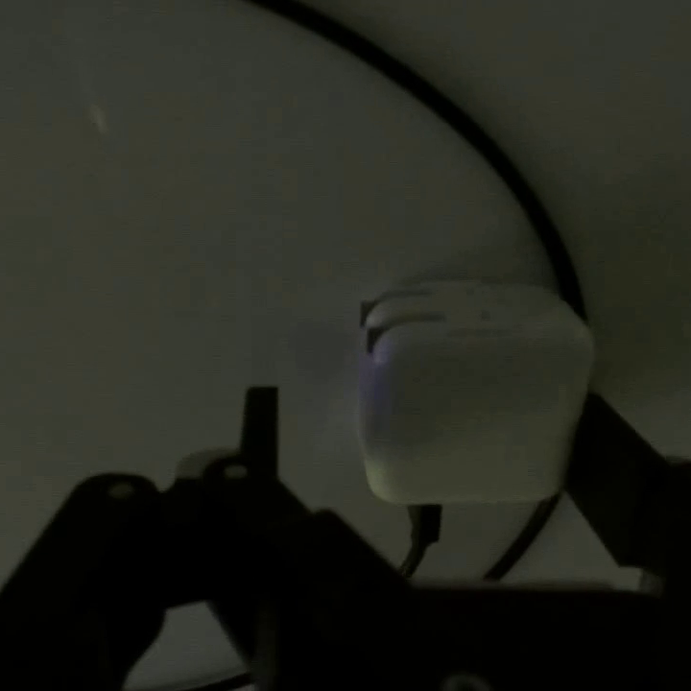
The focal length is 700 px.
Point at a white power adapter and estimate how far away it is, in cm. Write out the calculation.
Location: (474, 344)
Edges: (359, 393), (585, 393)
Apparent size = 585 - 359 = 226 px
Physical size ≈ 4.8 cm
Distance = focal length * physical size / apparent size = 700 * 4.8 / 226 = 14.9 cm
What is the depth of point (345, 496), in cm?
19.6
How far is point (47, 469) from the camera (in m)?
0.187
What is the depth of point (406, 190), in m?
0.157
